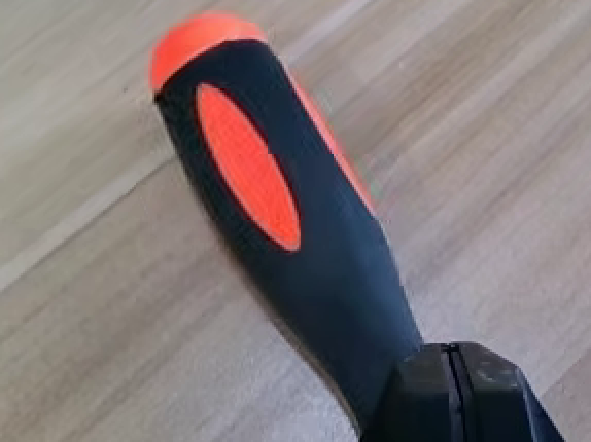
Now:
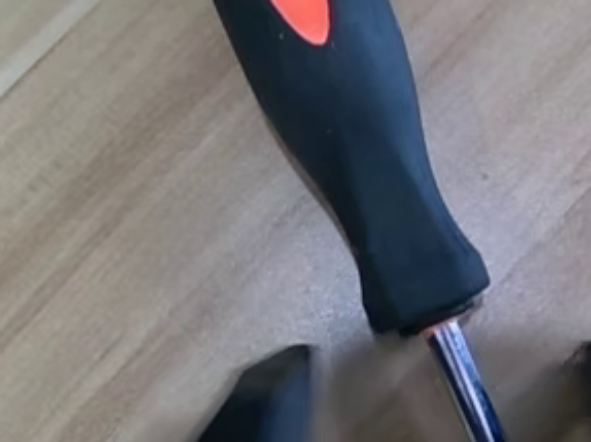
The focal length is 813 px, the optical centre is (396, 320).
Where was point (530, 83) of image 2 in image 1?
[582, 217]
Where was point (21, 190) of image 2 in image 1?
[135, 277]
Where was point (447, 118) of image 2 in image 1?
[512, 241]
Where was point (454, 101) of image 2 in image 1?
[517, 228]
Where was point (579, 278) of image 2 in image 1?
out of view
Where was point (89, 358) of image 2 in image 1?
[185, 430]
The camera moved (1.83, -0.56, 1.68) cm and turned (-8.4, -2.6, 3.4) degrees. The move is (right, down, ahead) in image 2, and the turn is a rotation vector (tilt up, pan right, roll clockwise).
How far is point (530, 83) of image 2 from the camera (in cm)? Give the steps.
Match in image 1: (582, 217)
Lens distortion: small
With the camera's turn undone = (582, 217) rotated by (8.4, 2.6, -3.4) degrees = (617, 78)
Parallax in x = 617 - 530 = 87 px
Pixels from centre = 617 - 396 = 221 px
Depth = (focal length × move right - pixels from centre × move ahead) / parallax = (813 × 1.83 - 221 × 1.68) / 87 = (1487.79 - 371.28) / 87 = 1116.51 / 87 = 12.8 cm
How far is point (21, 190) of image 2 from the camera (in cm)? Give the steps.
Match in image 1: (135, 277)
Lens distortion: small
With the camera's turn undone = (135, 277) rotated by (8.4, 2.6, -3.4) degrees = (165, 172)
Parallax in x = 165 - 21 = 144 px
Pixels from centre = 165 - 396 = -231 px
Depth = (focal length × move right - pixels from centre × move ahead) / parallax = (813 × 1.83 - (-231) × 1.68) / 144 = (1487.79 - (-388.08)) / 144 = 1875.87 / 144 = 13.0 cm
